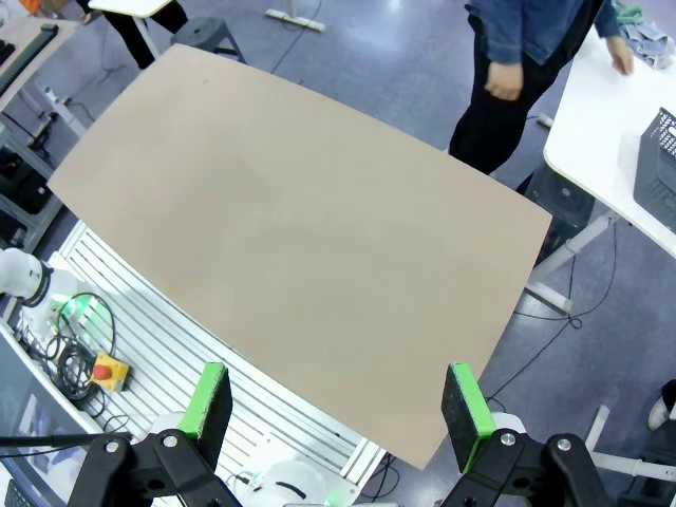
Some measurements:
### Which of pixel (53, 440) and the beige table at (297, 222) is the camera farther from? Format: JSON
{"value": "beige table at (297, 222)"}

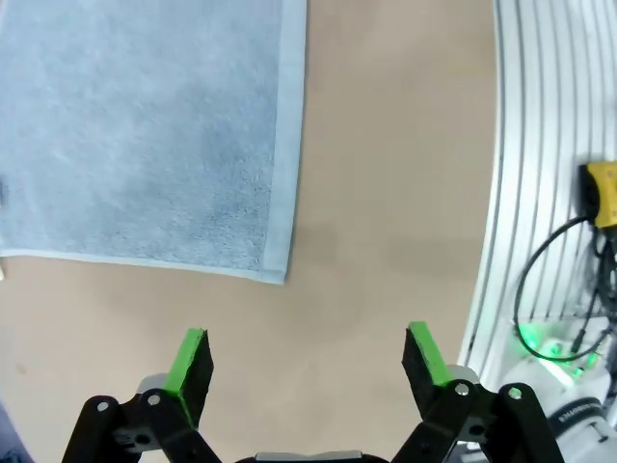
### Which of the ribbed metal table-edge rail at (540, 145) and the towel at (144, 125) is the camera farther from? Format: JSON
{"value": "ribbed metal table-edge rail"}

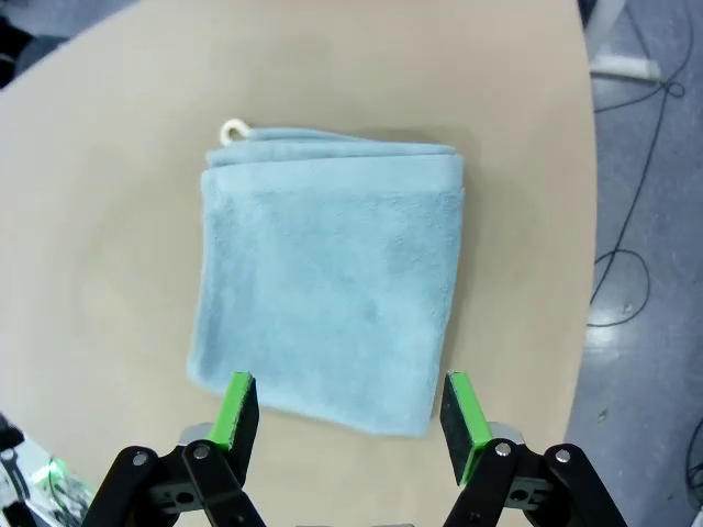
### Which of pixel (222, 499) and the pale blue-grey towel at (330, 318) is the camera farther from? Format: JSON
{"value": "pale blue-grey towel at (330, 318)"}

